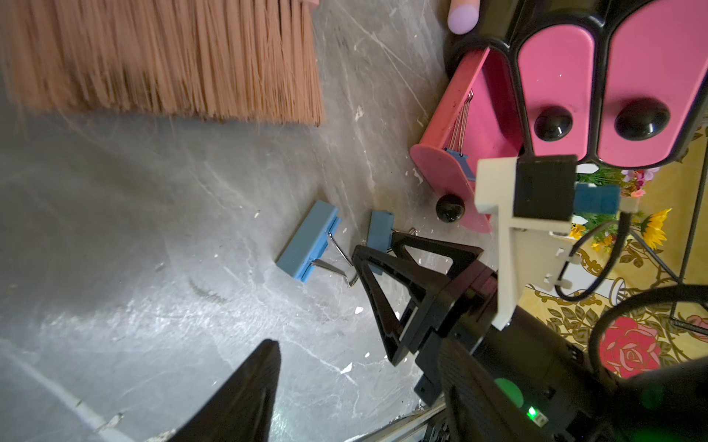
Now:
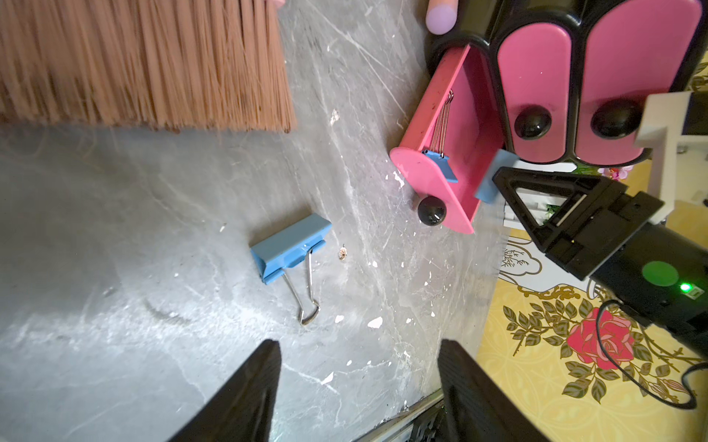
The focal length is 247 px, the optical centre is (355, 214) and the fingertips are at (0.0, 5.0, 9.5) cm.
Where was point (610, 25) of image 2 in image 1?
[636, 25]
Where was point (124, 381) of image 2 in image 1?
[169, 351]
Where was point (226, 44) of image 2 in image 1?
[266, 42]
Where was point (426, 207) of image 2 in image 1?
[443, 204]
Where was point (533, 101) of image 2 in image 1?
[553, 102]
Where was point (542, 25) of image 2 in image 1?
[564, 27]
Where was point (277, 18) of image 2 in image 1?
[311, 19]
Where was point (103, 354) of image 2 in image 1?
[152, 324]
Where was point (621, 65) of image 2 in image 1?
[647, 66]
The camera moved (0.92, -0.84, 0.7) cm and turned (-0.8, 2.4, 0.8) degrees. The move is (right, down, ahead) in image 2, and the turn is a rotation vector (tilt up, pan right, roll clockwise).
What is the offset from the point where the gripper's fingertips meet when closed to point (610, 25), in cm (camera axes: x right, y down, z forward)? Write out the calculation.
Match in image 1: (636, 25)
Lens distortion: small
Corrected for the turn = (636, 25) rotated by (0.8, -2.4, -0.8) degrees = (614, 24)
Shift in x = 614 − 610 = 4 px, too small to triangulate
Estimated depth ≈ 16.3 cm
Right of the camera ≈ 17.0 cm
Down from the camera ≈ -11.8 cm
Offset = (right, down, depth) − fingertips = (17.0, -11.8, 16.3) − (0.0, 5.0, 9.5) = (17.0, -16.8, 6.8) cm
Between the fingers? no
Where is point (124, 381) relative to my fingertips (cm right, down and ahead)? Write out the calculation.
Match in image 1: (169, 351)
Lens distortion: small
Corrected for the turn = (169, 351) rotated by (0.8, -2.4, -0.8) degrees = (156, 354)
Shift in x = 156 − 124 = 32 px
Pixels from centre = 156 − 355 = -199 px
Depth = (focal length × move right − pixels from centre × move ahead) ÷ shift = (247 × 0.92 − (-199) × 0.7) ÷ 32 = (227.24 − (-139.3)) ÷ 32 = 366.54 ÷ 32 = 11.5 cm
Right of the camera ≈ -10.8 cm
Down from the camera ≈ 7.4 cm
Offset = (right, down, depth) − fingertips = (-10.8, 7.4, 11.5) − (0.0, 5.0, 9.5) = (-10.8, 2.4, 2.0) cm
Between the fingers? no
